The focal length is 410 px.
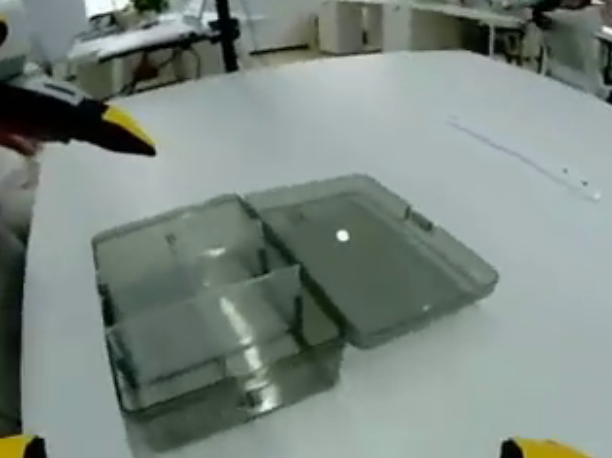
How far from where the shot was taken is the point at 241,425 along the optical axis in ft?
0.65

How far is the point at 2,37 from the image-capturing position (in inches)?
7.35

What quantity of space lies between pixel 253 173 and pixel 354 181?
0.13m

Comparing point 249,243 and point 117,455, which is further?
point 249,243

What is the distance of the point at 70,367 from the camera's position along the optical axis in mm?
226

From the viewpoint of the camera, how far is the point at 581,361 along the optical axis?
220mm

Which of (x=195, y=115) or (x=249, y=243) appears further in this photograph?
(x=195, y=115)

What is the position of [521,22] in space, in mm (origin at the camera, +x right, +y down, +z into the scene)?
(2023, -1944, 3100)

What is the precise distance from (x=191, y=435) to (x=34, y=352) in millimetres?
144

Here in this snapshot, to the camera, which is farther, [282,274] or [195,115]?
[195,115]

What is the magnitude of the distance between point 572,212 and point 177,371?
0.40 metres

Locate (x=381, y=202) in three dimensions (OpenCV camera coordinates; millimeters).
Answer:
(62, -22, 332)

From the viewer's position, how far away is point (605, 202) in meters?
0.39

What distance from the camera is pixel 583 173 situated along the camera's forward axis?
0.45 metres

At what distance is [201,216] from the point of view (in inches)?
11.78

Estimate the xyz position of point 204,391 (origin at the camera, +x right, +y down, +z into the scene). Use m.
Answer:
(-0.044, 0.071, 0.166)

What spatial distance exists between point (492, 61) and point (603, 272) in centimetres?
98.0

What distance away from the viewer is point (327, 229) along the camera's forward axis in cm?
30.3

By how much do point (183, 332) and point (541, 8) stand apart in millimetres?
2307

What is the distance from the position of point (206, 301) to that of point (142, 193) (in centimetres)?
25.1

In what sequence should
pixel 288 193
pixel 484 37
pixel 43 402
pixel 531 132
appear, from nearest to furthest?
pixel 43 402
pixel 288 193
pixel 531 132
pixel 484 37

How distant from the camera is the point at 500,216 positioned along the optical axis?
36.5 centimetres

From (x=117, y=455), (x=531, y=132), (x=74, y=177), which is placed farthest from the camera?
(x=531, y=132)
